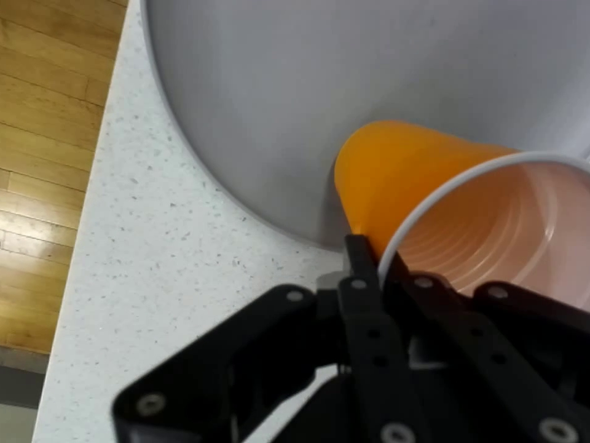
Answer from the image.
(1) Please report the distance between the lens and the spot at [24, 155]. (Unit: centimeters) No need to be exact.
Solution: The camera is 109 cm from the spot at [24, 155].
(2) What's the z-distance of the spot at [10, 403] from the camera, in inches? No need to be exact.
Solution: It's 52 in away.
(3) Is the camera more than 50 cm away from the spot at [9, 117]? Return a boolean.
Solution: true
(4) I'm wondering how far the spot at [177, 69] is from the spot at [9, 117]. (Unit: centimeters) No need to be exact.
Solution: It's about 104 cm.
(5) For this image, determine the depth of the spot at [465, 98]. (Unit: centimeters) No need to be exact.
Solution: That's 25 cm.
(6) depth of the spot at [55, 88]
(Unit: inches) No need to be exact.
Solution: Close to 40 in.
